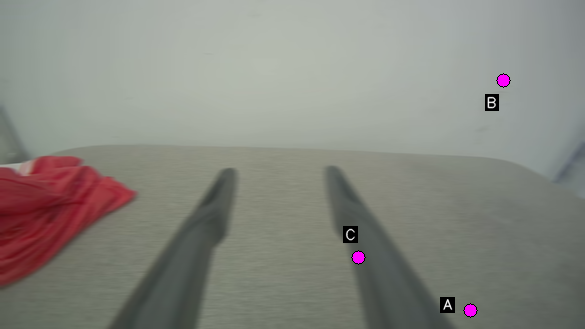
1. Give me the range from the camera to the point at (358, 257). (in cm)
That's 6.8 centimetres.
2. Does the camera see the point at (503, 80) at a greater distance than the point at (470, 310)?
Yes
